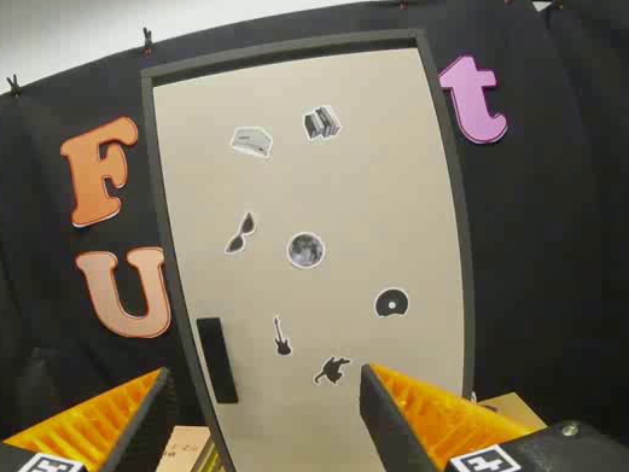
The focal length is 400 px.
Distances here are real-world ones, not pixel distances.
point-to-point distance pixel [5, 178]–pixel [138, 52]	65.7cm
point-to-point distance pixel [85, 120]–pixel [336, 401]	112.5cm
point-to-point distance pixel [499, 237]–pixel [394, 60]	82.5cm
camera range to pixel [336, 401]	48.7cm
